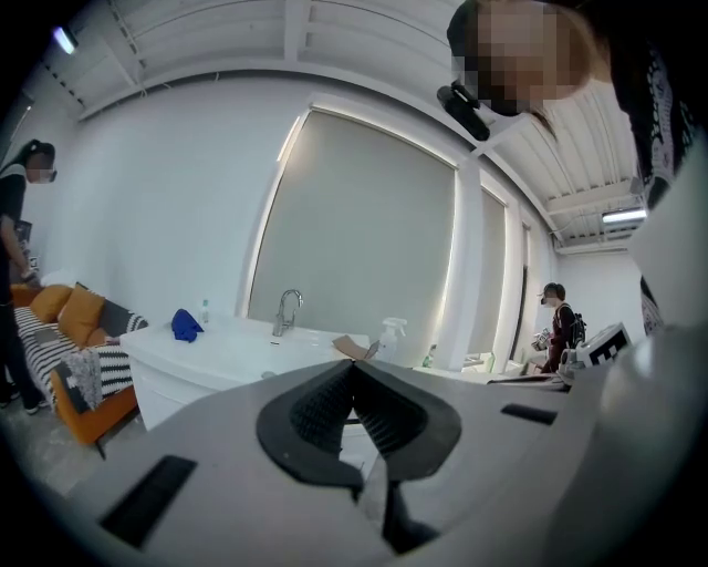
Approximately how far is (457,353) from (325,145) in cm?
205.5

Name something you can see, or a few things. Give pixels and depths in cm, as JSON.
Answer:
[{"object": "faucet", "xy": [279, 327], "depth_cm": 78.7}]

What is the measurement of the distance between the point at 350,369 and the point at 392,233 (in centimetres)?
125.8

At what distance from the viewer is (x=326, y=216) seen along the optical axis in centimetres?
110.7

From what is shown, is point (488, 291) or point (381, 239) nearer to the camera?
point (381, 239)

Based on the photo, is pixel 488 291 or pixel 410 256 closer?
pixel 410 256

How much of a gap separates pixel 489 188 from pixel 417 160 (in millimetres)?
1144

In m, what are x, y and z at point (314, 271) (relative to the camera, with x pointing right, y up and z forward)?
(-0.244, 0.048, 1.084)

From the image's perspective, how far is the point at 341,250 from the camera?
1.134 m

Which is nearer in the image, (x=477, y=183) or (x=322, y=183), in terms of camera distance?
(x=322, y=183)

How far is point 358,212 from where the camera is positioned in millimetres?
1169

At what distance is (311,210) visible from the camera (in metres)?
1.079

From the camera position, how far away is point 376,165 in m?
1.211

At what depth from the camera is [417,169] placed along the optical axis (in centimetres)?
132.6

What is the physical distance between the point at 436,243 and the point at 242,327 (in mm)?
1563

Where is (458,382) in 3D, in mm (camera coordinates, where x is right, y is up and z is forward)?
(54, -52, 68)

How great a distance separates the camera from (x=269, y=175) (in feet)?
2.760

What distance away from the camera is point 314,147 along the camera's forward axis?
108.3 centimetres
